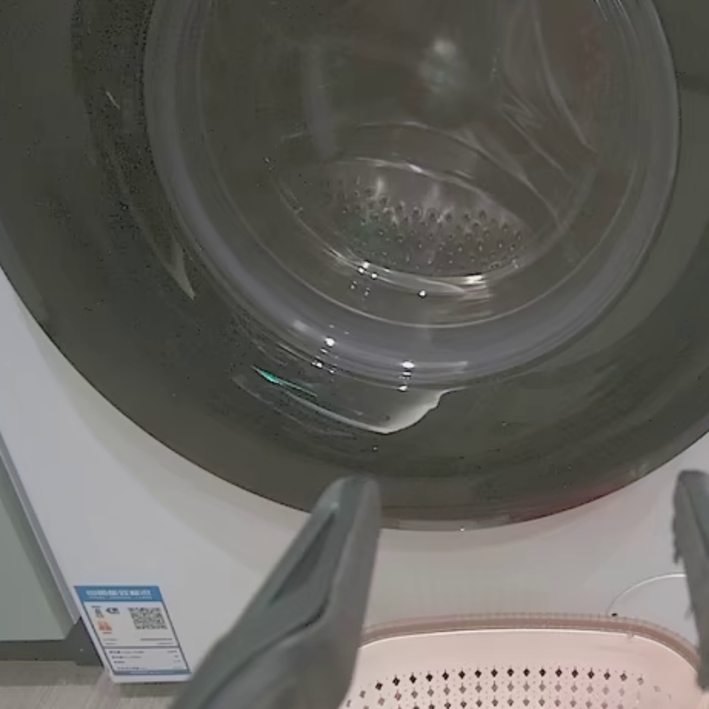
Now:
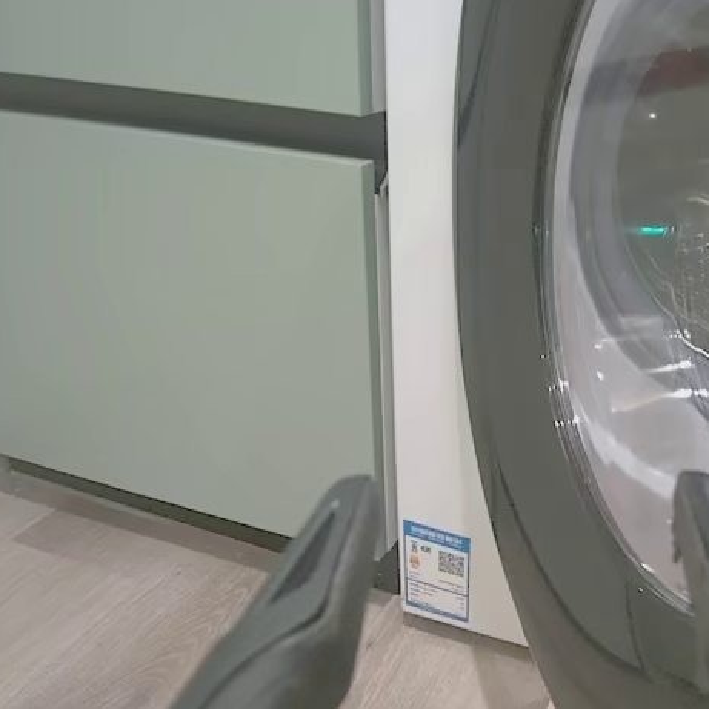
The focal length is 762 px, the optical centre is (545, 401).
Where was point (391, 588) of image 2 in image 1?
[96, 662]
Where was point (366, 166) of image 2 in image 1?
out of view
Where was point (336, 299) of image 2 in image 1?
out of view
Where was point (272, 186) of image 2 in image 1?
out of view
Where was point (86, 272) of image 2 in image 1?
out of view
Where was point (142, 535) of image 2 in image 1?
out of view
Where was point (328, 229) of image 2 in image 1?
out of view
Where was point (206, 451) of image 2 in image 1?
out of view
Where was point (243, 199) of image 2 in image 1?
out of view
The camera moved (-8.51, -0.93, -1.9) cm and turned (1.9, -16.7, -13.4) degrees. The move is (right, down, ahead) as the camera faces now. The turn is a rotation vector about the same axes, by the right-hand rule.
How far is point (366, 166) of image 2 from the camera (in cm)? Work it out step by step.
In image 1: out of view, so can't triangulate
Depth ≈ 54.2 cm
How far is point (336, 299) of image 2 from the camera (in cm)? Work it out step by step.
In image 1: out of view, so can't triangulate
Depth ≈ 60.8 cm
